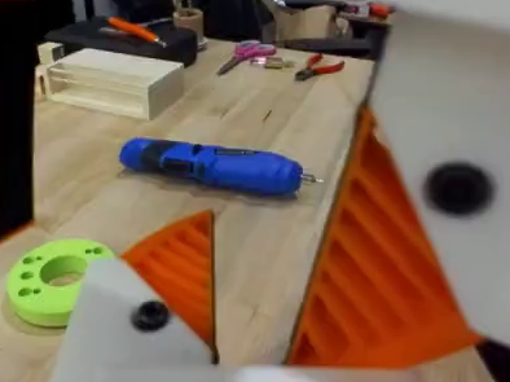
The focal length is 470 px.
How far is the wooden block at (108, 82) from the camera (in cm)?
71.9
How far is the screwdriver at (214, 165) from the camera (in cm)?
53.5
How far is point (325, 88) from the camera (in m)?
0.79
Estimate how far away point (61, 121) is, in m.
0.67
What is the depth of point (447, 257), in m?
0.10
